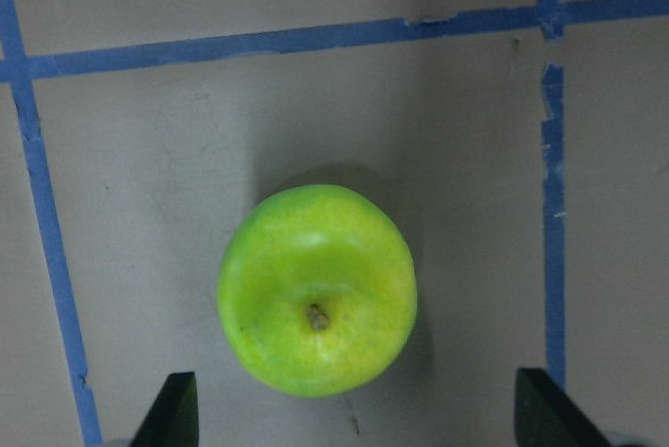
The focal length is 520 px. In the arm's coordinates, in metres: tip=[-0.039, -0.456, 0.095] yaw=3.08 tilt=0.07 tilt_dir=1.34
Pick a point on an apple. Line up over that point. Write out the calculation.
Apple: at (317, 283)
Going straight down, the gripper lands at: (347, 338)
Error right in the picture ≈ -0.011 m
Error up in the picture ≈ 0.020 m
Picture right, in the arm's axes = (cos(yaw), sin(yaw)) = (cos(3.08), sin(3.08)) = (-0.998, 0.062)
Picture up, in the arm's axes = (-sin(yaw), cos(yaw)) = (-0.062, -0.998)
Move = error right · picture right + error up · picture up = -0.011 · (-0.998, 0.062) + 0.020 · (-0.062, -0.998) = (0.010, -0.021) m
Goal = tip + move = (-0.039, -0.456) + (0.010, -0.021) = (-0.029, -0.477) m
Length of the move = √(0.010² + (-0.021)²) = 0.023 m
Lined up to begin with (within 0.02 m)? 0.023 ≥ 0.02, so no
